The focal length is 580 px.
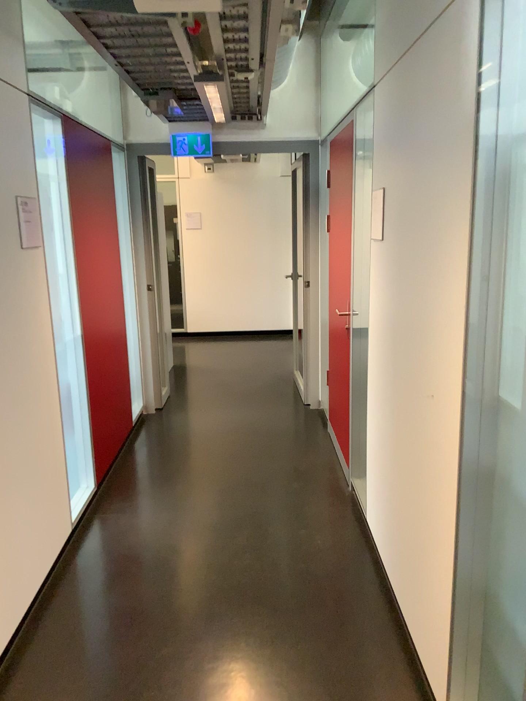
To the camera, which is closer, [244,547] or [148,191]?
[244,547]

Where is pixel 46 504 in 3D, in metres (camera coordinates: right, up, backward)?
(-0.94, -0.71, -2.55)

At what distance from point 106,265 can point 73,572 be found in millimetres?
1904

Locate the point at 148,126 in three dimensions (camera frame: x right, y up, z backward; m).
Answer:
(-0.89, 1.70, -4.57)

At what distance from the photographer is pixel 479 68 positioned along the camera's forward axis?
1443 mm

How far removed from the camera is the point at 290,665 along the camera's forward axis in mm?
2117

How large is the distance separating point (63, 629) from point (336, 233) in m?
2.74

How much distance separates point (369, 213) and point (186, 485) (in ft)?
6.37

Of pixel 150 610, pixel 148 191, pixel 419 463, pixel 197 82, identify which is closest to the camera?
pixel 419 463

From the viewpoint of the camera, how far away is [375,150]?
2.63 meters

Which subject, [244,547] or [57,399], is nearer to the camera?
[57,399]

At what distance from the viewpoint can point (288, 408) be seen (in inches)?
193

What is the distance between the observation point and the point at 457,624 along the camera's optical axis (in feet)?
5.52

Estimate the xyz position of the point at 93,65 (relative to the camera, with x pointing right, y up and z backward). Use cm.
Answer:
(-124, 204, -428)

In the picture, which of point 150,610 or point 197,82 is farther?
point 197,82

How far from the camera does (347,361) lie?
3389 millimetres

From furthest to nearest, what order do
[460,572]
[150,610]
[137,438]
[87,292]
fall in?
[137,438] > [87,292] > [150,610] > [460,572]

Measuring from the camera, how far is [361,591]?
8.25ft

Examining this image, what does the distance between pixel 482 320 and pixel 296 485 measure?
2273 millimetres

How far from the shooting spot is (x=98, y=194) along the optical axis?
3.67 m

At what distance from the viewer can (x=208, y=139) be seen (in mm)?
4477

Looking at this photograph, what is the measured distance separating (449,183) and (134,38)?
1.52 meters

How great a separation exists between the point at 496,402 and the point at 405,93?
1148 millimetres
